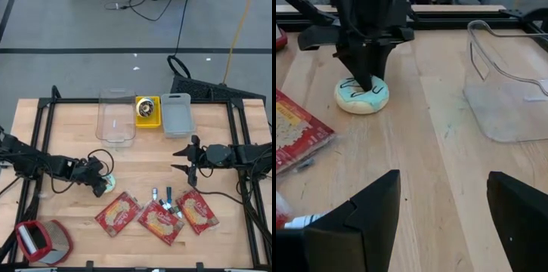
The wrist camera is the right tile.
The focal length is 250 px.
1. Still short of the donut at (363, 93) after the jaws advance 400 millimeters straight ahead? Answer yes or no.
no
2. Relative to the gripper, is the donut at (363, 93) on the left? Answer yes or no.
yes
